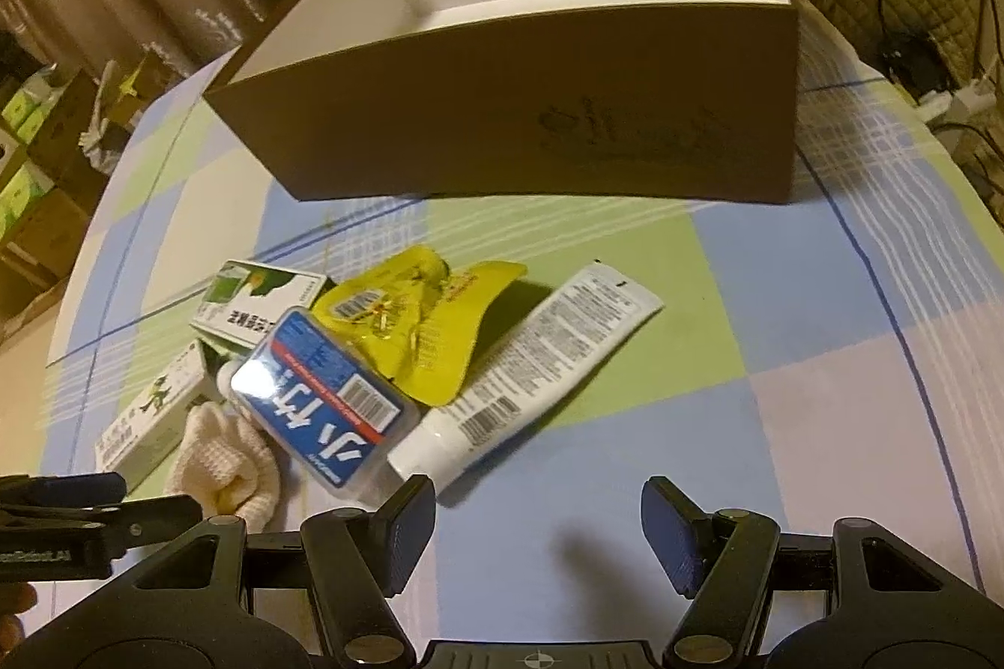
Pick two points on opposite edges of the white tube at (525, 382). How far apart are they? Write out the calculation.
Real size ≈ 3.9 cm
Edge pixels: (493, 347), (550, 409)
Size in pixels = √((550 - 493)² + (409 - 347)²) = 84 px
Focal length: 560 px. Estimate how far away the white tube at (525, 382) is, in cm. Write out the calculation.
Distance from the camera = focal length × real size / size in pixels = 560 × 3.9 / 84 = 26.0 cm
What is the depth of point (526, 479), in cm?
23.9
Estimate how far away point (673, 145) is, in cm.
24.9
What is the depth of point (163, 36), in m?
1.267
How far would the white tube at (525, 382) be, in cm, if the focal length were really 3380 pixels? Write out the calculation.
Distance from the camera = focal length × real size / size in pixels = 3380 × 3.9 / 84 = 156.9 cm
